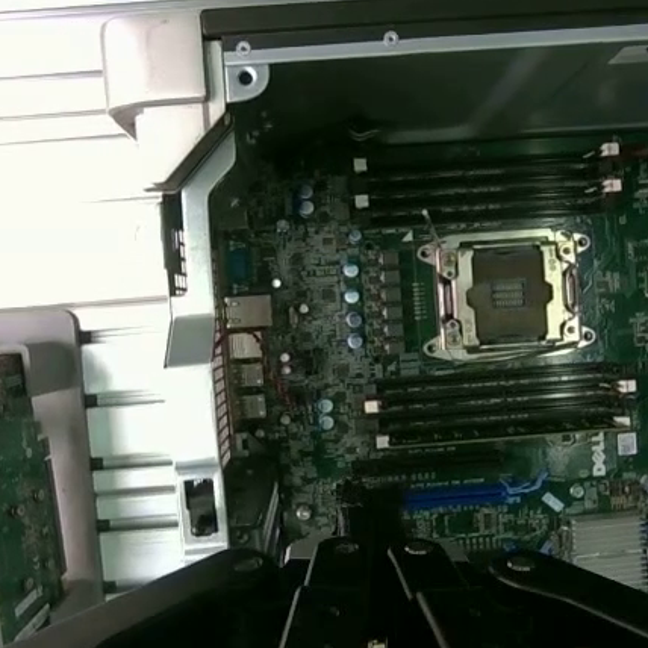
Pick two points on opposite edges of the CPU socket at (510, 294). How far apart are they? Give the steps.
Real size ~ 8.4 cm
Opposite edges: (436, 299), (578, 290)
Size in pixels = sqrt((578 - 436)**2 + (299 - 290)**2) = 142 px
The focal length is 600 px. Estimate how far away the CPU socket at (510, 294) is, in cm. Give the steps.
Distance from the camera = focal length * real size / size in pixels = 600 * 8.4 / 142 = 35.5 cm
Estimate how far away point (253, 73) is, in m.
0.201
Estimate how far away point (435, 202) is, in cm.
34.6
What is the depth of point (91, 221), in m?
0.365
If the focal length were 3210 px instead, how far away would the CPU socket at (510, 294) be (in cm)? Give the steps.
Distance from the camera = focal length * real size / size in pixels = 3210 * 8.4 / 142 = 189.9 cm
